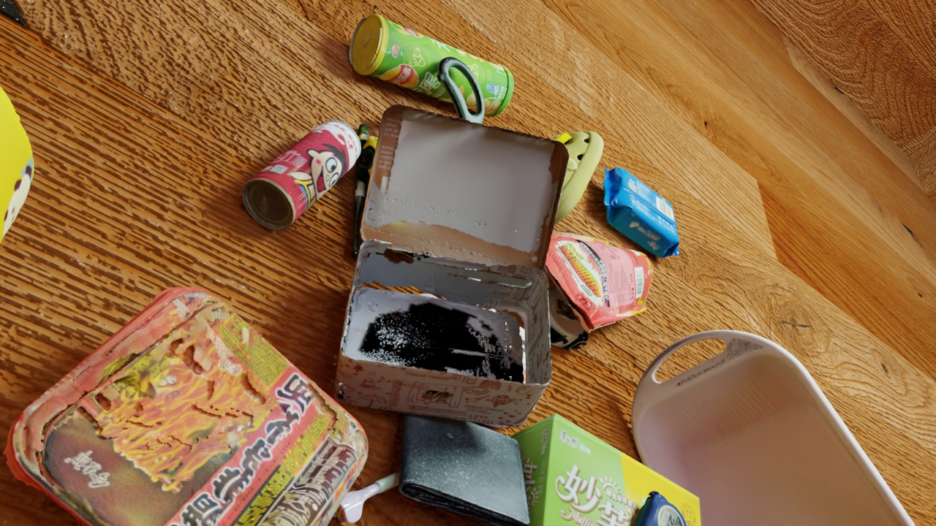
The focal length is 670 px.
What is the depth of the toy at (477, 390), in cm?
66.9
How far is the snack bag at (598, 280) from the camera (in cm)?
80.7
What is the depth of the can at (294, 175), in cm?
64.1
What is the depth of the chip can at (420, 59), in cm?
85.7
